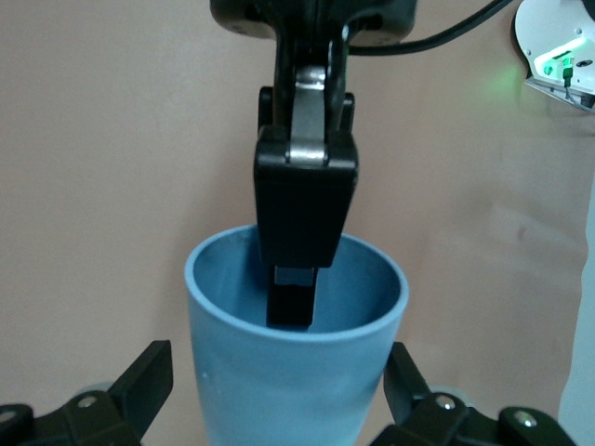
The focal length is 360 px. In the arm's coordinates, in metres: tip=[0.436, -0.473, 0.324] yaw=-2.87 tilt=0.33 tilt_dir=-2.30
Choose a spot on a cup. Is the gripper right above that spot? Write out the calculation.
Cup: pixel (277, 387)
Where the gripper would land: (277, 363)
Error right in the picture ≈ -0.011 m
Error up in the picture ≈ 0.006 m (measured in the arm's xy plane; from this camera angle, the point appears below the landing spot)
Picture right, in the arm's axes = (cos(yaw), sin(yaw)) = (cos(-2.87), sin(-2.87)) = (-0.963, -0.268)
Picture up, in the arm's axes = (-sin(yaw), cos(yaw)) = (0.268, -0.963)
Move = error right · picture right + error up · picture up = -0.011 · (-0.963, -0.268) + 0.006 · (0.268, -0.963) = (0.012, -0.003) m
Goal = tip + move = (0.436, -0.473) + (0.012, -0.003) = (0.448, -0.476) m
Length of the move = √(0.012² + (-0.003)²) = 0.012 m
Lined up (within 0.02 m)? 0.012 < 0.02, so yes
